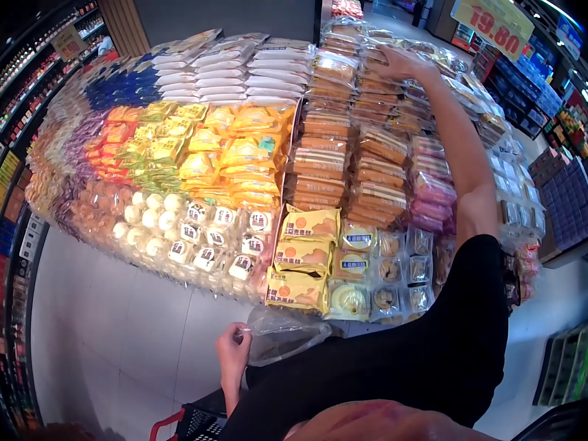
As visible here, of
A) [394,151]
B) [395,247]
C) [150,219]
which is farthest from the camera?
[150,219]

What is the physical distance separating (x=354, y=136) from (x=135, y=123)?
2.186 feet

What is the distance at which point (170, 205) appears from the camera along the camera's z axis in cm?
61.6

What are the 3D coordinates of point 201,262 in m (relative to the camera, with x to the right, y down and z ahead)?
(-0.243, 0.111, 0.554)

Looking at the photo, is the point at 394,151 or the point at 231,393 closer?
the point at 231,393

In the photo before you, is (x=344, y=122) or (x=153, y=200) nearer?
(x=344, y=122)

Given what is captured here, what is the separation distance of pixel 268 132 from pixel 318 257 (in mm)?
316

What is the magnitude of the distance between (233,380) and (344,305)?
0.977 ft

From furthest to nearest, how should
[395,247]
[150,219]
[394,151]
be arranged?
[150,219] → [395,247] → [394,151]

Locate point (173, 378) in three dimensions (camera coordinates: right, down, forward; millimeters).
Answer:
(-922, 1212, 1242)

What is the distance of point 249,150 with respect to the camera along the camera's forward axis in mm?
484

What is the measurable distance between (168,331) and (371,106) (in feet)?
6.246

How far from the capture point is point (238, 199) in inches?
24.03

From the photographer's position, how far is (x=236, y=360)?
0.407 m

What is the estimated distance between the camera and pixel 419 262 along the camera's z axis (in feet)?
1.711

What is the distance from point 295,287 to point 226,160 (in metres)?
0.337

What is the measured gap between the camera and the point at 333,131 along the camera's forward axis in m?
0.526

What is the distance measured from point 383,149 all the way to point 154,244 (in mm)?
663

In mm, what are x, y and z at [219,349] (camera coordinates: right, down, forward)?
(-166, 289, 428)

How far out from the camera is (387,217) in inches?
20.74

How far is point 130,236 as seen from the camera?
0.563 meters

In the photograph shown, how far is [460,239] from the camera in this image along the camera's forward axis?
0.257m
